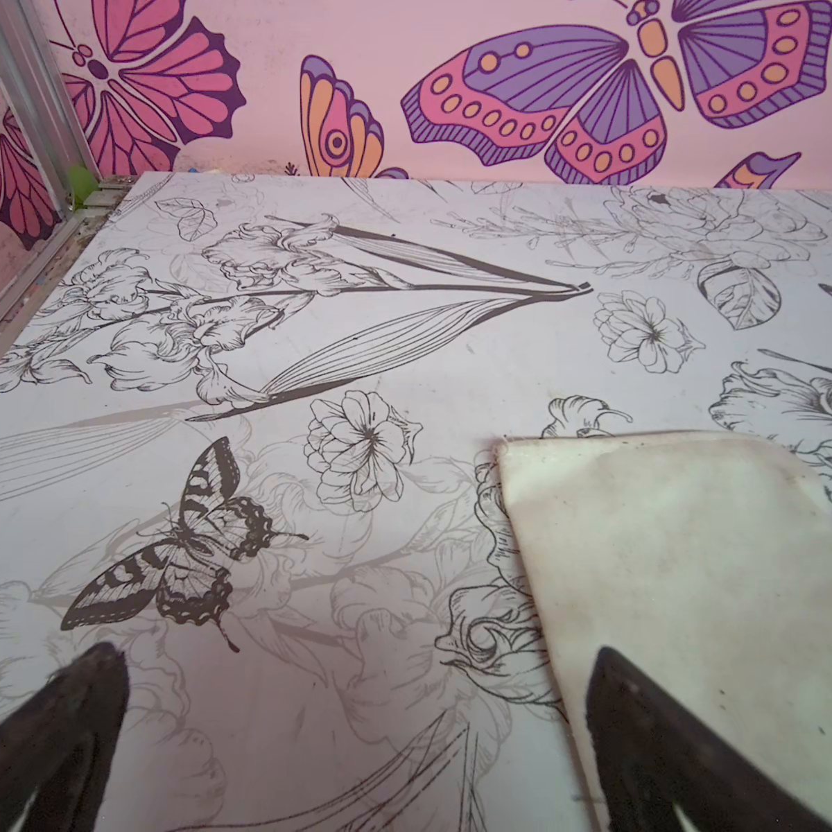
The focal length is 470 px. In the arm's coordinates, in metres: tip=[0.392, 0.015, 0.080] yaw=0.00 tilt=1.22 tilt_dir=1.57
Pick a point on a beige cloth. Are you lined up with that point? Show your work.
Beige cloth: pixel (694, 561)
Going straight down, the gripper lands at: (359, 741)
Gap right in the picture: about 0.125 m
Gap up in the picture: about 0.049 m
Picture right, in the arm's axes = (cos(yaw), sin(yaw)) = (cos(0.00), sin(0.00)) = (1.000, 0.000)
Picture up, in the arm's axes = (-sin(yaw), cos(yaw)) = (0.000, 1.000)
Move = gap right * picture right + gap up * picture up = 0.125 * (1.000, 0.000) + 0.049 * (0.000, 1.000) = (0.125, 0.049) m
New position = tip + move = (0.392, 0.015) + (0.125, 0.049) = (0.517, 0.064) m
Distance to move = sqrt(0.125^2 + 0.049^2) = 0.134 m
Lined up (within 0.02 m)? 0.134 >= 0.02, so no
